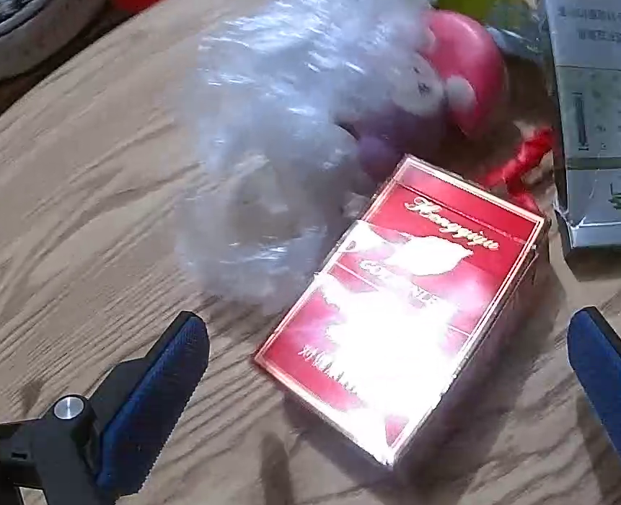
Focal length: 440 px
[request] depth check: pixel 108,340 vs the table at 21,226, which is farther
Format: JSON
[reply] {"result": "table at 21,226"}
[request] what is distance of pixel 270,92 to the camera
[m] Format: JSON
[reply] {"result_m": 0.137}
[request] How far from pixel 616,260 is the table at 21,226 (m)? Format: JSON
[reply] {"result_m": 0.302}
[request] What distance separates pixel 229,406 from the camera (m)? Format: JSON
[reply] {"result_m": 0.148}
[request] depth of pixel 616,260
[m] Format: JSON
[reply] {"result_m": 0.131}
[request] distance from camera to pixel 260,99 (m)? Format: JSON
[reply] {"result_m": 0.138}
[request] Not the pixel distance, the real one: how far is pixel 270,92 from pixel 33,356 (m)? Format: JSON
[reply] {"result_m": 0.166}
